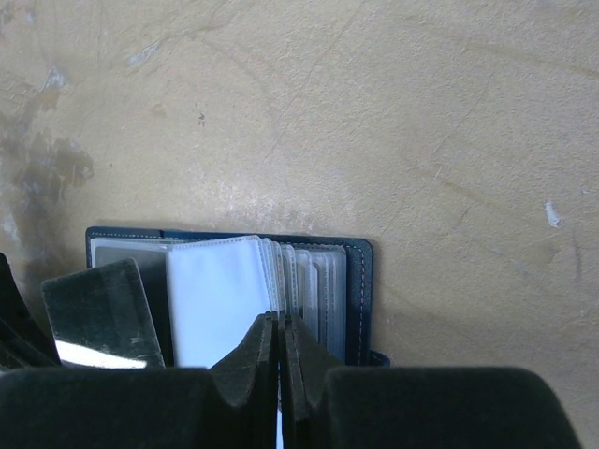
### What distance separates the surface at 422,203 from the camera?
Roughly 0.148 m.

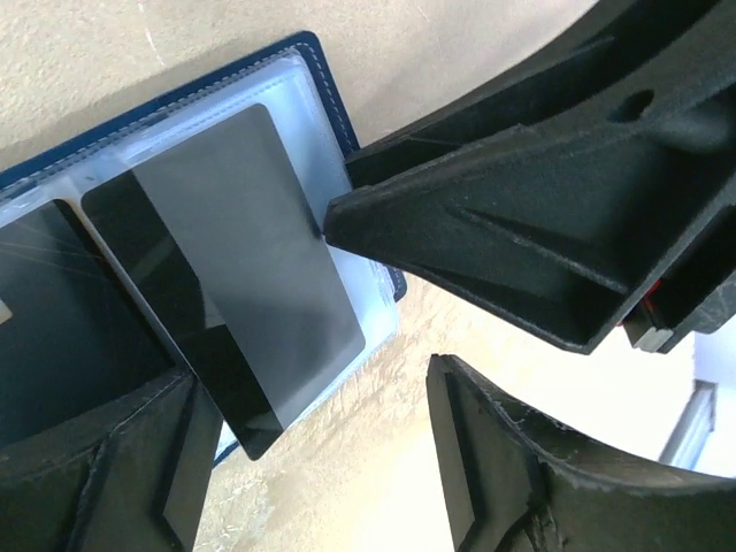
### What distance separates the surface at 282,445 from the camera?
Roughly 0.177 m.

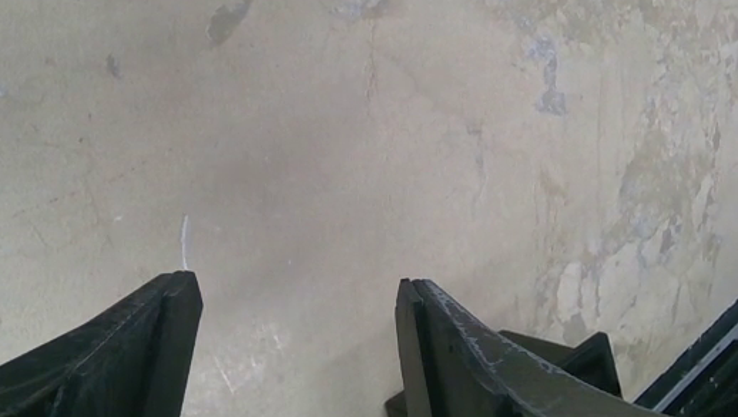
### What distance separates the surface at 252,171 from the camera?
Roughly 0.328 m.

